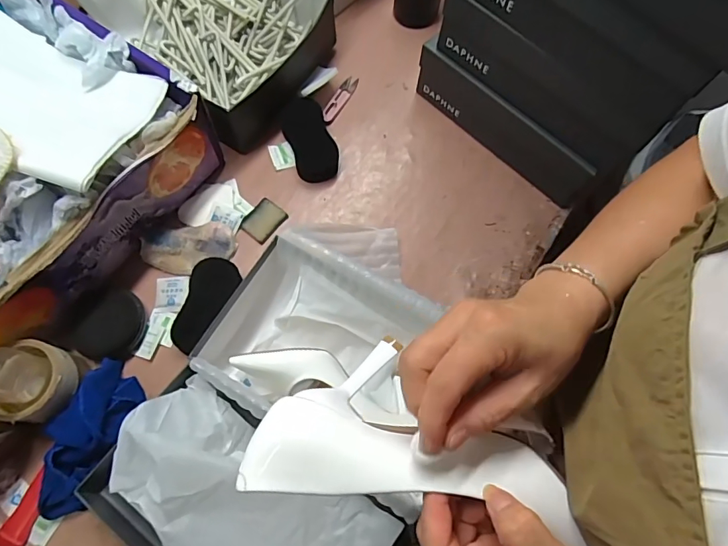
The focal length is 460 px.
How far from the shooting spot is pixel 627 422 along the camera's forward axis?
250 mm

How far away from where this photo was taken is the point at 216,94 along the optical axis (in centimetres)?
67.4

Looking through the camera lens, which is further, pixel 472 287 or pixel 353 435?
pixel 472 287

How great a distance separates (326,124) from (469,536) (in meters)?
0.59

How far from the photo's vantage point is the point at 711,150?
316 mm

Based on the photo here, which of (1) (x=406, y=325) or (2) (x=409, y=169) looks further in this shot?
(2) (x=409, y=169)

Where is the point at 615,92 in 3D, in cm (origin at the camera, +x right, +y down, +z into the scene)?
(26.7, -19.2, 50.1)

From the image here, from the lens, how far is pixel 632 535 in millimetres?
227

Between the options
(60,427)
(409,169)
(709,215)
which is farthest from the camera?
(409,169)

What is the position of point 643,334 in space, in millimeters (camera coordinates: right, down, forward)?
(150, 33, 255)

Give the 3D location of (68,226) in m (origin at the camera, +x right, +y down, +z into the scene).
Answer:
(-0.327, -0.052, 0.492)

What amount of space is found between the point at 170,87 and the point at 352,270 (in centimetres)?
31.8

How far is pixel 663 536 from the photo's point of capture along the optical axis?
213mm

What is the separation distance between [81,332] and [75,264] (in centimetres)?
10.3

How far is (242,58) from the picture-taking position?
26.49 inches

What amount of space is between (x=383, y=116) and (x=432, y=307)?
0.35 metres

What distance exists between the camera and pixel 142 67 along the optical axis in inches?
22.01

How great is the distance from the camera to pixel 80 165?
0.47m

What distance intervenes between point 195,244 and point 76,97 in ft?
0.72

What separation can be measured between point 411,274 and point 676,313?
1.338 ft

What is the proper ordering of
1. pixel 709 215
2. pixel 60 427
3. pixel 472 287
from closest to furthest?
pixel 709 215
pixel 60 427
pixel 472 287

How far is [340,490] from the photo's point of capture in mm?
255

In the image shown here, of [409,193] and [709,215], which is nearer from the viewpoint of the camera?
[709,215]
